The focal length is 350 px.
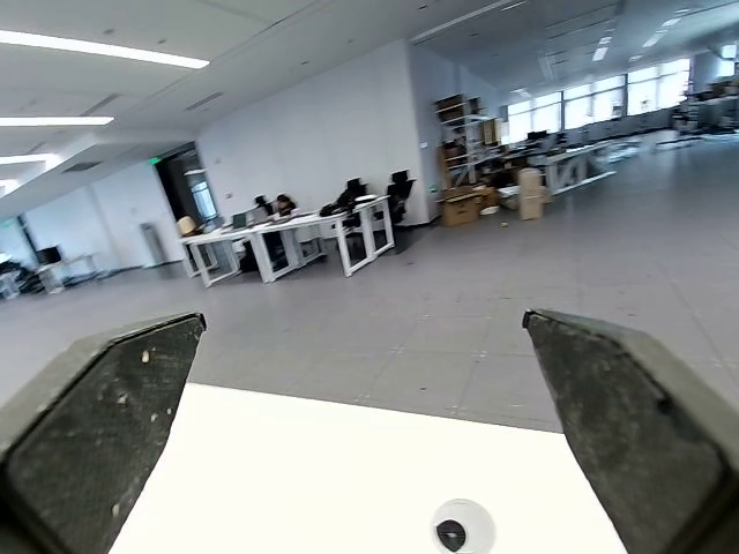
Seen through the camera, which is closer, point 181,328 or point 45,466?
point 45,466

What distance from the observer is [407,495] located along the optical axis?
0.359m

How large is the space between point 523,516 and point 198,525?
13.30 inches

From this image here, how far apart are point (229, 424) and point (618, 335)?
1.895 ft

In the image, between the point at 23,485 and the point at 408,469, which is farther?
the point at 408,469

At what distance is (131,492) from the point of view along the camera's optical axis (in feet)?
0.234

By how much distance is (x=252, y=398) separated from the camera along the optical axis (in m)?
0.600

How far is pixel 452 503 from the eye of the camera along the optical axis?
339 mm

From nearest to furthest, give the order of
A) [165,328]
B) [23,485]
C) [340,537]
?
[23,485]
[165,328]
[340,537]

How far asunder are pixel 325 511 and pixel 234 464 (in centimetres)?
16.2

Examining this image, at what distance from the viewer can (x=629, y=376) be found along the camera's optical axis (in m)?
0.060

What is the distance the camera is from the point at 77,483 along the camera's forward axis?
60 millimetres

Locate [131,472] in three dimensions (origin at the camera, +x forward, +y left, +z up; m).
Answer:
(0.071, 0.047, -0.035)

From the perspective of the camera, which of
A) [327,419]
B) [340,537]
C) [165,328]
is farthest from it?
[327,419]

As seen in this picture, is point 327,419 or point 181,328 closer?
point 181,328

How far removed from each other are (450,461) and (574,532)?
0.125 metres

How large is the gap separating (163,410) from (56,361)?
2.4cm

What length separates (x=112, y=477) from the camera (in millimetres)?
67

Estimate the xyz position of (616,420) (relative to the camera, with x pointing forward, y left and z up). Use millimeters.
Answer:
(64, -46, -22)

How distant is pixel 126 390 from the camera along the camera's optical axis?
0.071 metres

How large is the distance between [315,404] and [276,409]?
6.5 cm

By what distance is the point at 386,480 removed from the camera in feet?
1.252

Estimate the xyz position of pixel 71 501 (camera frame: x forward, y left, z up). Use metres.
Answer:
(0.058, 0.049, -0.034)
